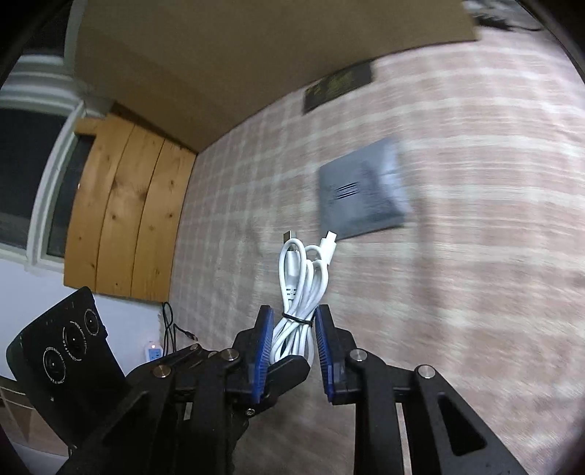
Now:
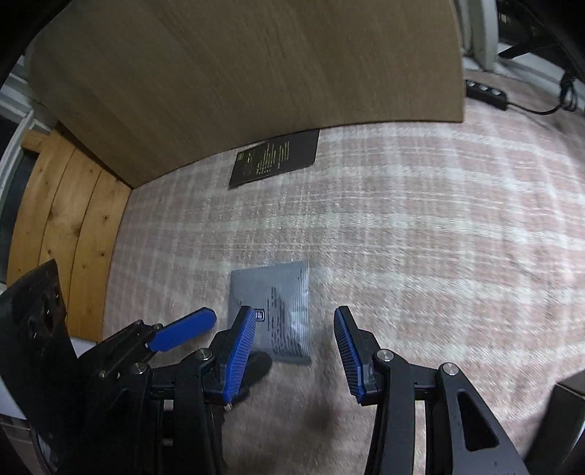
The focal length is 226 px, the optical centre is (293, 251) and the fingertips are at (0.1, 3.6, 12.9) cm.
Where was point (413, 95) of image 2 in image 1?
[438, 24]
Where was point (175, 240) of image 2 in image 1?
[254, 169]
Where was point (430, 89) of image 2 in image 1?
[448, 17]
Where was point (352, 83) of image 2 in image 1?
[389, 18]
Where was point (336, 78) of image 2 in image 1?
[376, 15]
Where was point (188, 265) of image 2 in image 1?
[270, 182]
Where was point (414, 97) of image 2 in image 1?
[439, 25]
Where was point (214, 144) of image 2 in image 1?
[282, 87]
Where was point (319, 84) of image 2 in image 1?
[363, 23]
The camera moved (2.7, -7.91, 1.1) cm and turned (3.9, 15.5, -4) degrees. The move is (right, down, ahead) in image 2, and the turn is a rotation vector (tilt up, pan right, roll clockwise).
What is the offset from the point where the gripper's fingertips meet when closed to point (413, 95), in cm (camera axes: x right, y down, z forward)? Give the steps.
Same point in image 1: (438, 24)
Lens distortion: too large to triangulate
Estimated depth ≈ 13.4 cm
Right of the camera ≈ 10.0 cm
Down from the camera ≈ -12.9 cm
Offset = (right, down, depth) − fingertips = (10.0, -12.9, 13.4) − (0.1, 3.6, 12.9) = (9.9, -16.5, 0.5) cm
Between the fingers? no
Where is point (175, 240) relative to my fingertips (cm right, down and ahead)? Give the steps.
Same point in image 1: (254, 169)
Lens distortion: too large to triangulate
Estimated depth ≈ 24.4 cm
Right of the camera ≈ -14.1 cm
Down from the camera ≈ -1.3 cm
Offset = (right, down, depth) − fingertips = (-14.1, -1.3, 24.4) − (0.1, 3.6, 12.9) = (-14.2, -4.9, 11.5) cm
Between the fingers? no
